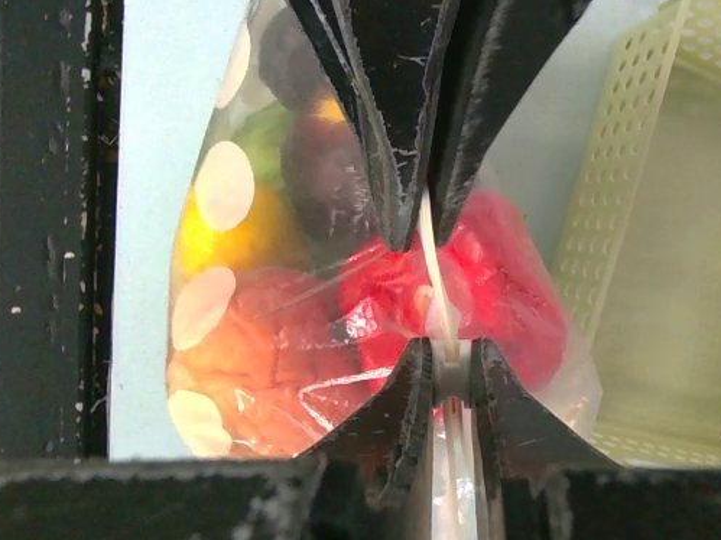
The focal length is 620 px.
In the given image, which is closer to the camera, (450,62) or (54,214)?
(450,62)

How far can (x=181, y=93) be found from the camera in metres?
0.365

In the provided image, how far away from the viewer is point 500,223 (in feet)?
0.621

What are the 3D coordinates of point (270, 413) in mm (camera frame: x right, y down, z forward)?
(-26, 43, 189)

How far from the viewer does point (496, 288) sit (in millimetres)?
179

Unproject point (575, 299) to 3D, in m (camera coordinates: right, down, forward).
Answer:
(0.129, 0.018, 0.358)

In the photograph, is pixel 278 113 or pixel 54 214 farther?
pixel 54 214

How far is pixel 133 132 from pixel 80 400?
0.498ft

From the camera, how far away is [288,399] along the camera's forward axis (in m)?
0.189

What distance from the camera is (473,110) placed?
11.8cm

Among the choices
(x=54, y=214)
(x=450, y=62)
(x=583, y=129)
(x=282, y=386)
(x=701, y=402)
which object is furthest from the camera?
(x=701, y=402)

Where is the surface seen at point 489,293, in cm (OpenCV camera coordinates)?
(3.8, 0.7, 17.8)

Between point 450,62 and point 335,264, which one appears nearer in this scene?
point 450,62

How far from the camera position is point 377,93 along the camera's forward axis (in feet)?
0.366

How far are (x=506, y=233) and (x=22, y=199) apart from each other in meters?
0.277

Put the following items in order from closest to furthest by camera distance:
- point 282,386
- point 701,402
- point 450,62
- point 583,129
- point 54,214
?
1. point 450,62
2. point 282,386
3. point 54,214
4. point 583,129
5. point 701,402

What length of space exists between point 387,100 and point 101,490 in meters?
0.090

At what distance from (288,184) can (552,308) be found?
0.092 metres

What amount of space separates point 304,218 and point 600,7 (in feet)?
1.009

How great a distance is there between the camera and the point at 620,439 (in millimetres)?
403

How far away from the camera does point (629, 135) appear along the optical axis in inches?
13.63

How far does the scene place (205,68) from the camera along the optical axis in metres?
0.365

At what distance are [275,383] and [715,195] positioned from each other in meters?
0.379
